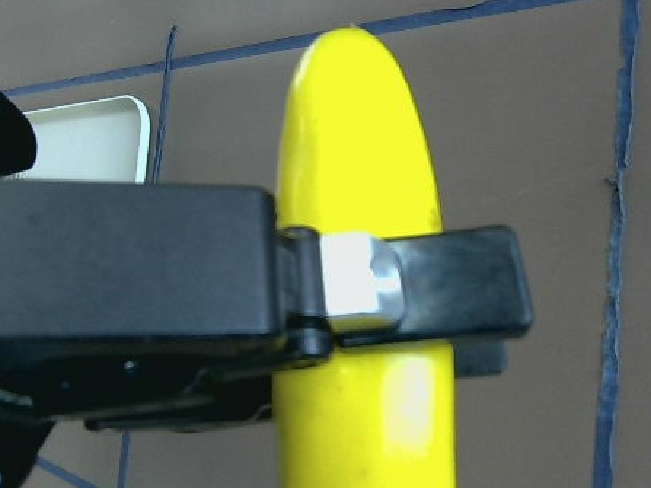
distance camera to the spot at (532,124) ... 39.4 cm
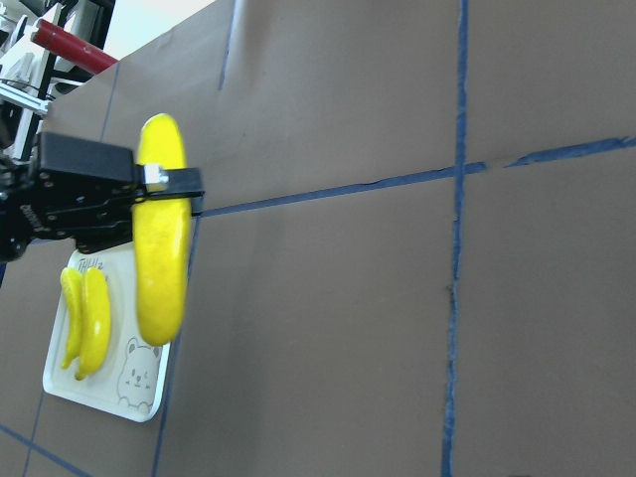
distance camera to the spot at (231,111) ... 69.3 cm
